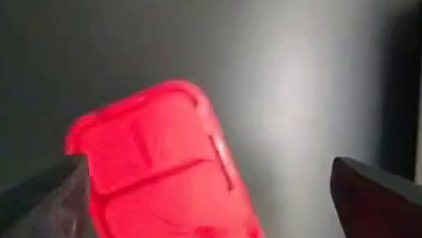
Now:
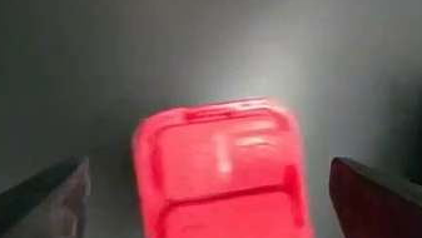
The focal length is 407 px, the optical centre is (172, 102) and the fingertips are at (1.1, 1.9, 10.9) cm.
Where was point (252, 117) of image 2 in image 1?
[162, 100]
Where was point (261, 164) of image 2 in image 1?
[180, 141]
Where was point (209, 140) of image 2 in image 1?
[126, 131]
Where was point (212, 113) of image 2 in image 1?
[125, 106]
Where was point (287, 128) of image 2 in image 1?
[197, 102]
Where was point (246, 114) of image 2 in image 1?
[156, 99]
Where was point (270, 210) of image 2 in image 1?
[199, 181]
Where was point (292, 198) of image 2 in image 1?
[218, 165]
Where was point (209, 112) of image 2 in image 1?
[123, 105]
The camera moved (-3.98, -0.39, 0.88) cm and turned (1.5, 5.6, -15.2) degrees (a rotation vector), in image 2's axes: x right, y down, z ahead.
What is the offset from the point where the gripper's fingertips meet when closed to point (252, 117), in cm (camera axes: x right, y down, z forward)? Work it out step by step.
Same point in image 1: (162, 100)
Lens distortion: small
Without the rotation = (162, 100) rotated by (-1.5, -5.6, 15.2) degrees = (122, 103)
Disparity in x = 122 − 252 = -130 px
Pixels from centre = 122 − 172 = -50 px
Depth = (focal length × move right − pixels from centre × move ahead) / disparity = (407 × (-3.98) − (-50) × 0.88) / (-130) = (-1619.86 − (-44)) / (-130) = -1575.86 / (-130) = 12.1 cm
Right of the camera = (x − centre x) × depth / focal length = (252 − 172) × 12.1 / 407 = 2.4 cm
Down from the camera = (y − centre y) × depth / focal length = (117 − 102) × 12.1 / 407 = 0.4 cm
From the fingertips = (right, down, depth) − fingertips = (2.4, 0.4, 12.1) − (1.1, 1.9, 10.9) = (1.3, -1.5, 1.2) cm
Between the fingers? no
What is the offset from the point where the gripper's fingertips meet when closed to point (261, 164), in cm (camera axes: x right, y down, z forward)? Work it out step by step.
Same point in image 1: (180, 141)
Lens distortion: small
Without the rotation = (180, 141) rotated by (-1.5, -5.6, 15.2) degrees = (129, 147)
Disparity in x = 129 − 261 = -132 px
Pixels from centre = 129 − 172 = -43 px
Depth = (focal length × move right − pixels from centre × move ahead) / disparity = (407 × (-3.98) − (-43) × 0.88) / (-132) = (-1619.86 − (-37.84)) / (-132) = -1582.02 / (-132) = 12.0 cm
Right of the camera = (x − centre x) × depth / focal length = (261 − 172) × 12.0 / 407 = 2.6 cm
Down from the camera = (y − centre y) × depth / focal length = (164 − 102) × 12.0 / 407 = 1.8 cm
From the fingertips = (right, down, depth) − fingertips = (2.6, 1.8, 12.0) − (1.1, 1.9, 10.9) = (1.5, -0.1, 1.1) cm
Between the fingers? maybe
